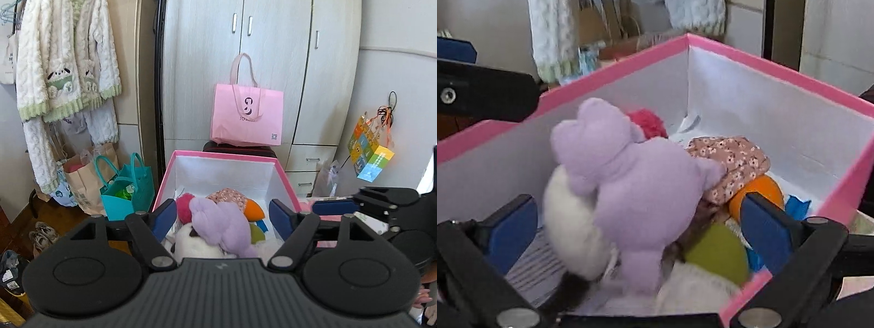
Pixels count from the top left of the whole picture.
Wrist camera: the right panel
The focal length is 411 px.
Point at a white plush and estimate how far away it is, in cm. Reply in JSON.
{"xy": [571, 230], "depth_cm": 26.0}
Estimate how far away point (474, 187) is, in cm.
28.1
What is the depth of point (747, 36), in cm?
120.1
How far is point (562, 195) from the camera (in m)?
0.269
